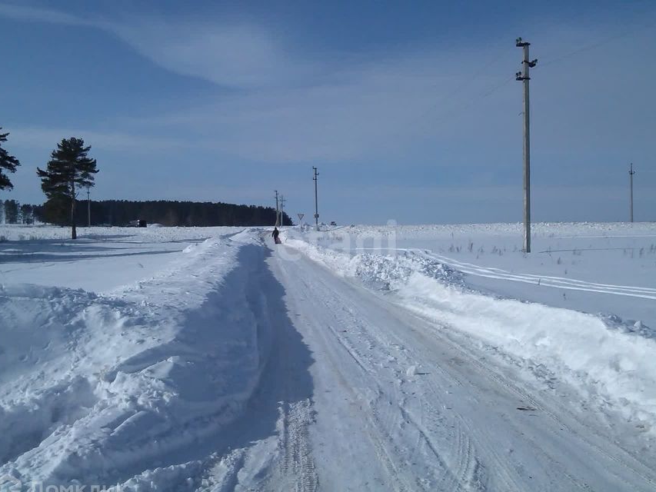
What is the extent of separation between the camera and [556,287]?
1380cm

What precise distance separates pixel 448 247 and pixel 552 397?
25332 millimetres

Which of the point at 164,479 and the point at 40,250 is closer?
the point at 164,479

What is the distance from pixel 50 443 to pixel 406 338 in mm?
6307

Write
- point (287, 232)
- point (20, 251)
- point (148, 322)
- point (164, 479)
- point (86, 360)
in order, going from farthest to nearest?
1. point (287, 232)
2. point (20, 251)
3. point (148, 322)
4. point (86, 360)
5. point (164, 479)

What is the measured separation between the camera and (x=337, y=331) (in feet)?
33.1

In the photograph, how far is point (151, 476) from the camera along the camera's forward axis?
421cm

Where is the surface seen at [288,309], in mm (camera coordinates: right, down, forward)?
(-1014, 1619, 12741)

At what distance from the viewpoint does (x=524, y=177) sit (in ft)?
76.7

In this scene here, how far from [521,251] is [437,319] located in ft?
53.3

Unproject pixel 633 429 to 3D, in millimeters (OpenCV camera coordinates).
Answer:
(3230, 1940, 5215)

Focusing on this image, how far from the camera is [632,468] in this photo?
175 inches

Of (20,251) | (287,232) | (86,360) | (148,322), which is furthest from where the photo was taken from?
(287,232)

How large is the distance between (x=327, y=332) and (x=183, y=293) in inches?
137

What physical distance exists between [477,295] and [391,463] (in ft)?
26.2

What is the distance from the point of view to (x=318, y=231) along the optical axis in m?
68.7

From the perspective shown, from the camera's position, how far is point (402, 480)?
4.33 meters

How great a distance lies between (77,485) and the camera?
3973 millimetres

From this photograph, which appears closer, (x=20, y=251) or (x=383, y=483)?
(x=383, y=483)

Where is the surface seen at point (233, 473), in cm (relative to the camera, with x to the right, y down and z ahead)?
(-85, 204, 449)

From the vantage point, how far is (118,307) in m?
8.26

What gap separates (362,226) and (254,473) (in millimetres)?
75769

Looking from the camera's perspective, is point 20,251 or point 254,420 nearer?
point 254,420
